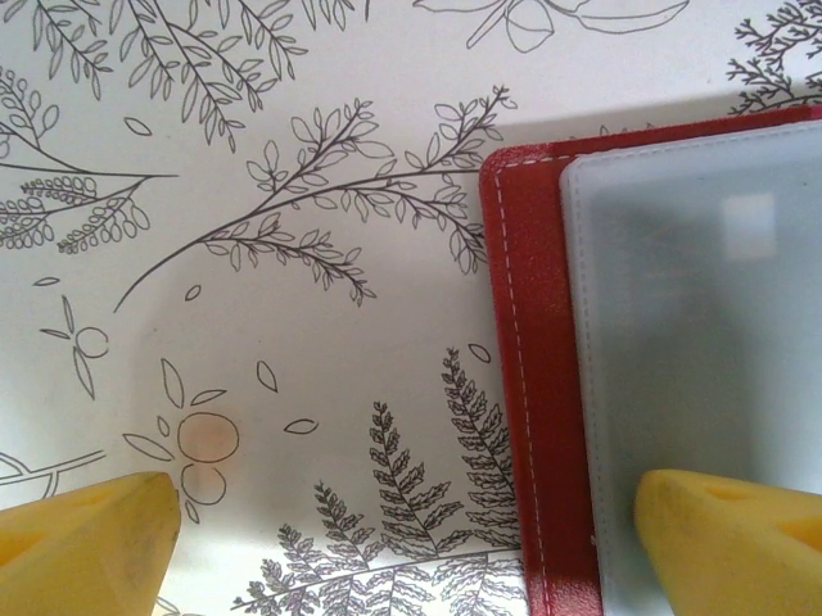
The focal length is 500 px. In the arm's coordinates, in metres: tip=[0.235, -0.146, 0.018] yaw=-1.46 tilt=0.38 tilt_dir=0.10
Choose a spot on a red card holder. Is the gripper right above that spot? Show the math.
Red card holder: at (520, 176)
Where the gripper would land: (424, 475)
Gap right in the image ≈ 0.017 m
Gap up in the image ≈ 0.057 m
Image right, in the arm's axes = (cos(yaw), sin(yaw)) = (cos(-1.46), sin(-1.46)) = (0.111, -0.994)
Image up, in the arm's axes = (-sin(yaw), cos(yaw)) = (0.994, 0.111)
Move = gap right × image right + gap up × image up = 0.017 × (0.111, -0.994) + 0.057 × (0.994, 0.111) = (0.059, -0.011) m
Target = tip + move = (0.235, -0.146) + (0.059, -0.011) = (0.294, -0.157) m
Distance to move = √(0.059² + (-0.011)²) = 0.060 m
Lined up (within 0.02 m)? 0.060 ≥ 0.02, so no
